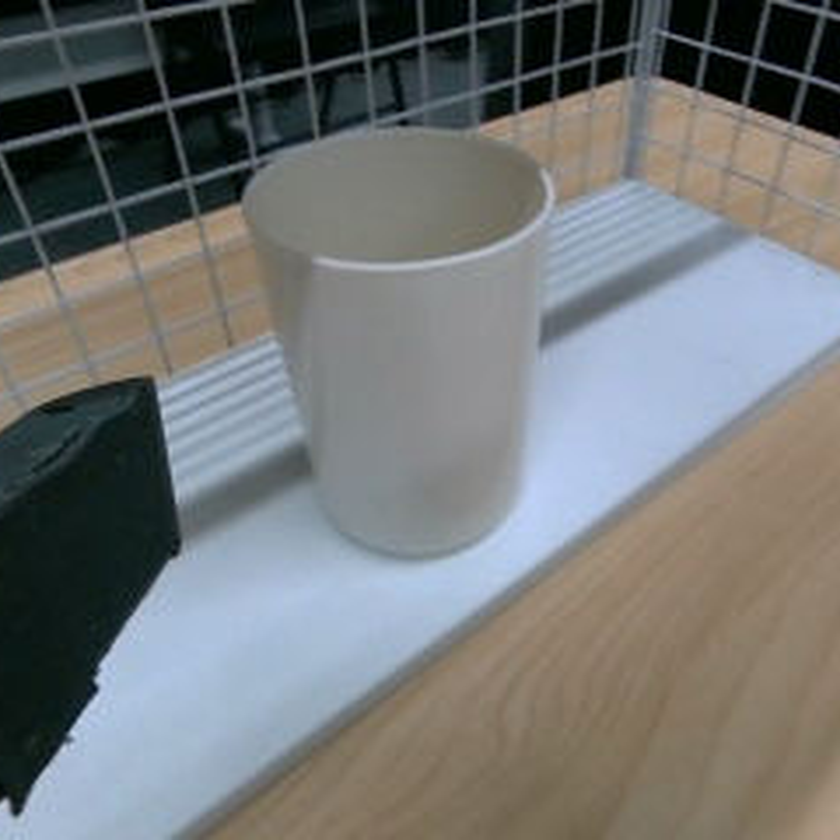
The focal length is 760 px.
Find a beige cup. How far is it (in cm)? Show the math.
Position in the image: (397, 215)
Endpoints: (397, 131), (397, 551)
Span in the image = 551 - 131 = 420 px
Physical span ≈ 11.5 cm
Distance from the camera = focal length × physical span / span in the image = 760 × 11.5 / 420 = 20.8 cm
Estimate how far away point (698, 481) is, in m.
0.27
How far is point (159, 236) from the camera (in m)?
0.39
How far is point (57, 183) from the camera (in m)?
1.75
